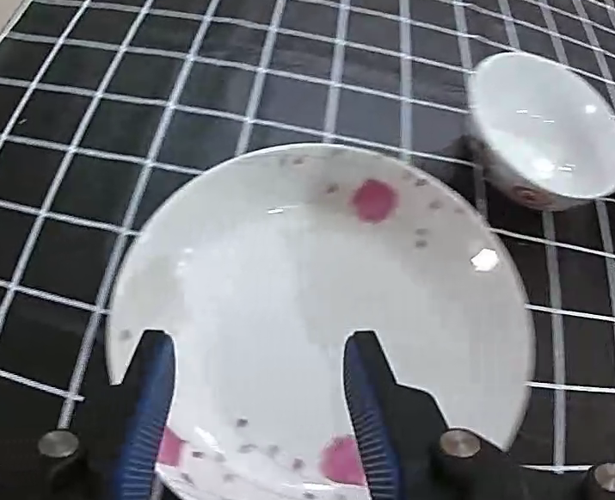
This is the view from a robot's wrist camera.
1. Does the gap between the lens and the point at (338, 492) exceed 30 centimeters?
no
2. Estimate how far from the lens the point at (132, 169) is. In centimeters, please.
~29.3 centimeters
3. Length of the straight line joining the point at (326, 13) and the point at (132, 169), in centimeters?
~20.4 centimeters
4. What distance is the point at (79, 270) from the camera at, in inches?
~10.2 inches
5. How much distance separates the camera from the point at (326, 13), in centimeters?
~38.5 centimeters
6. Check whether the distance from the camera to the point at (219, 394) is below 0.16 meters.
no
